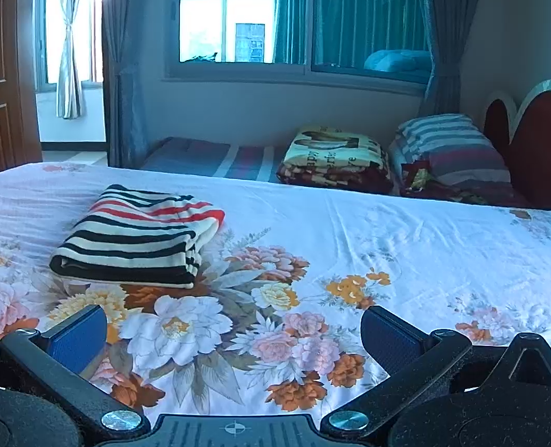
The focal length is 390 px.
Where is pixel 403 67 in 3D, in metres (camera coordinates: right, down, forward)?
(0.852, -1.006, 2.284)

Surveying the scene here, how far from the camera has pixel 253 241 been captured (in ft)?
1.90

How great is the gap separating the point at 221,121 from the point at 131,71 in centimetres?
61.5

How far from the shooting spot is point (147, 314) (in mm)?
398

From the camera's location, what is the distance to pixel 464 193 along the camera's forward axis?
1592mm

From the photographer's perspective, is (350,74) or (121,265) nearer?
(121,265)

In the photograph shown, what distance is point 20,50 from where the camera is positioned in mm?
2070

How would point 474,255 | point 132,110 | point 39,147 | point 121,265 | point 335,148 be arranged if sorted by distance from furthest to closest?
1. point 39,147
2. point 132,110
3. point 335,148
4. point 474,255
5. point 121,265

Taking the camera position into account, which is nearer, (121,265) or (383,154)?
(121,265)

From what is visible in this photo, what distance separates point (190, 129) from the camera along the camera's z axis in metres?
2.24

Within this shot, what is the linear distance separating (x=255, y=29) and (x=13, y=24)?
66.10 inches

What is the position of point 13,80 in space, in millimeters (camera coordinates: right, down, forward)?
(-1771, -989, 2062)

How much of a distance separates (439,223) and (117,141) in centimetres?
196.1

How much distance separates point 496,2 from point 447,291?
2286 mm

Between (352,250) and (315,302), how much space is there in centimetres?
14.9

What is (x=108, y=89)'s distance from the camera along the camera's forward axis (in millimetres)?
2078

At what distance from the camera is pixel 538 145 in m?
1.57

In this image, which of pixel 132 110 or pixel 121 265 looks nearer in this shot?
pixel 121 265

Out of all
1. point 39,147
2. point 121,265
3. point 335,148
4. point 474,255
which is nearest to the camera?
point 121,265

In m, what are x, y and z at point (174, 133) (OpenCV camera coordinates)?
(-0.609, -0.547, 2.247)

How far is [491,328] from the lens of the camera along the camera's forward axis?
1.364 feet

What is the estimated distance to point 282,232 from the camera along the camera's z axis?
0.61 metres

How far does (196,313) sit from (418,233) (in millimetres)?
424
